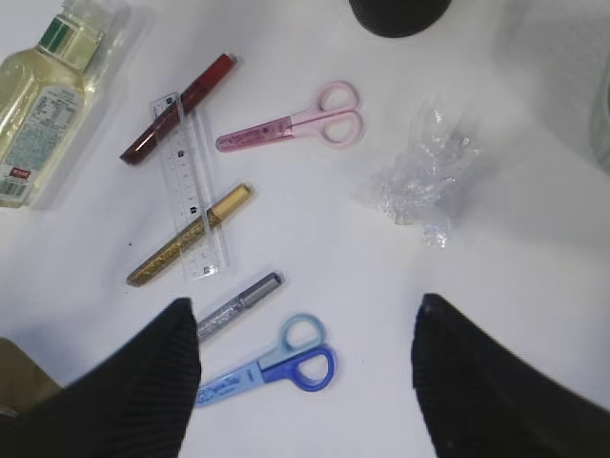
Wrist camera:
In the tool frame, what is the left/right and up/down move toward the blue scissors @ (272, 366)?
Options: 20 mm left, 173 mm up | 20 mm left, 173 mm down
20 mm left, 173 mm down
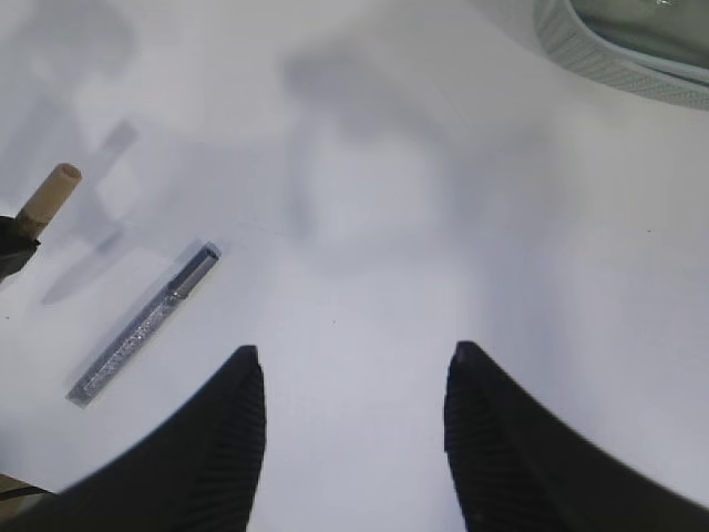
In the tool frame, what is the left/right and up/down move toward the pale green woven basket @ (620, 58)?
Options: 116 mm right, 49 mm down | 116 mm left, 49 mm down | 116 mm left, 49 mm up | 116 mm right, 49 mm up
116 mm right, 49 mm up
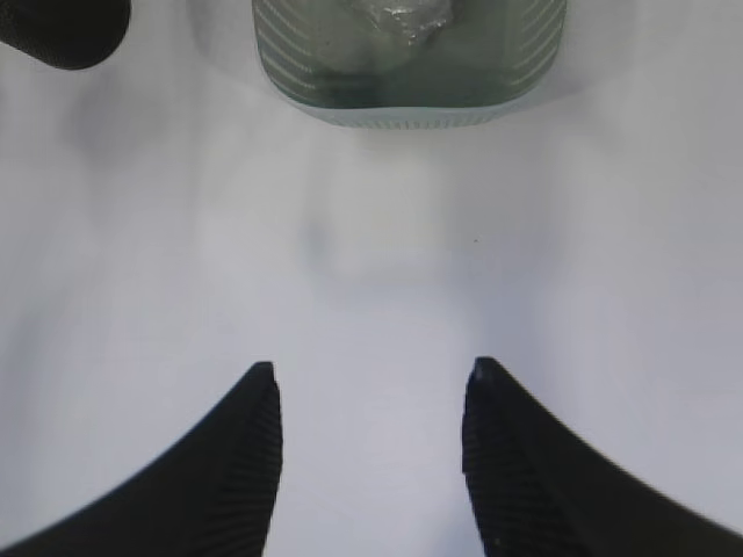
In the tool frame, what is the left/right and up/down move toward the basket @ (406, 59)?
Options: 30 mm left, 37 mm down | 30 mm right, 37 mm up | 30 mm right, 37 mm down | 30 mm left, 37 mm up
30 mm right, 37 mm up
